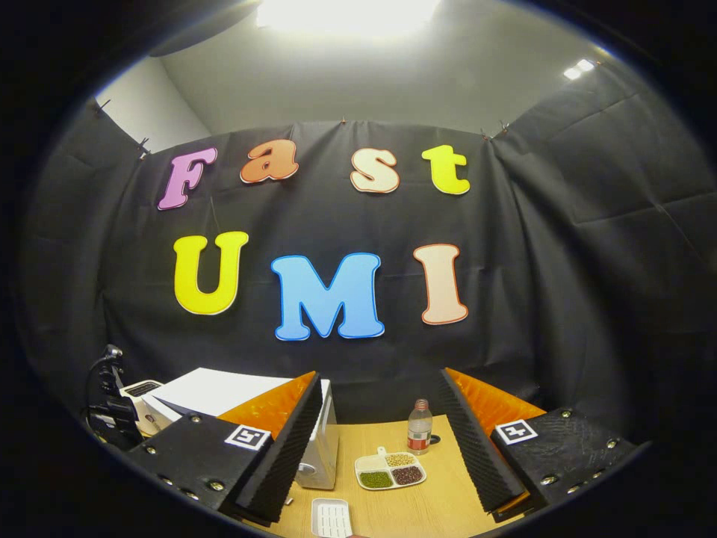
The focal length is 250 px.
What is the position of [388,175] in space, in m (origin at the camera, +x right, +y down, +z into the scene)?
(0.106, -0.395, 0.827)

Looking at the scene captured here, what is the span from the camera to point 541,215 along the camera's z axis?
0.666 meters

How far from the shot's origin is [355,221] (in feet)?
2.565

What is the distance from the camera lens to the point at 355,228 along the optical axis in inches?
30.62

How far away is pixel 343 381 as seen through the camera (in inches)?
26.81

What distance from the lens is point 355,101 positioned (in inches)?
61.41

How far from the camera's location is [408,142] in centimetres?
88.0

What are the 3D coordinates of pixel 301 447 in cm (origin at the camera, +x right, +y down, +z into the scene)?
(-3.1, 10.0, 8.3)

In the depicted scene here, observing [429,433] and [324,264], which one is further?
[324,264]

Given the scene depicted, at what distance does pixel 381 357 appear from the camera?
2.308 feet

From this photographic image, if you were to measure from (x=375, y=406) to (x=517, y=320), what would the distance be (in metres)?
0.599

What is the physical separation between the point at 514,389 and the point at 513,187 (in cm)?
91.4

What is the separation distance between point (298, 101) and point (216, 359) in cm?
216.6

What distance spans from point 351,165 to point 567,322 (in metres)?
1.000

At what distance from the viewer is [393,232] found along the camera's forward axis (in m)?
0.783

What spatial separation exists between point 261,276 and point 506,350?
2.910 ft

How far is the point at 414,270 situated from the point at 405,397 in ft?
1.605

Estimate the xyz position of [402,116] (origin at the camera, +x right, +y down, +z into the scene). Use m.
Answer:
(0.370, -1.555, 1.707)

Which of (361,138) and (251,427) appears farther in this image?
(361,138)

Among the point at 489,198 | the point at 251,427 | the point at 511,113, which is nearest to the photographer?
the point at 251,427

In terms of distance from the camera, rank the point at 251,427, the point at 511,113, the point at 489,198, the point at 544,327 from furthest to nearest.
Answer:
the point at 511,113
the point at 489,198
the point at 544,327
the point at 251,427

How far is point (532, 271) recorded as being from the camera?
69.1cm

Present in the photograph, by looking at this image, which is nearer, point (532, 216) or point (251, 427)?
point (251, 427)
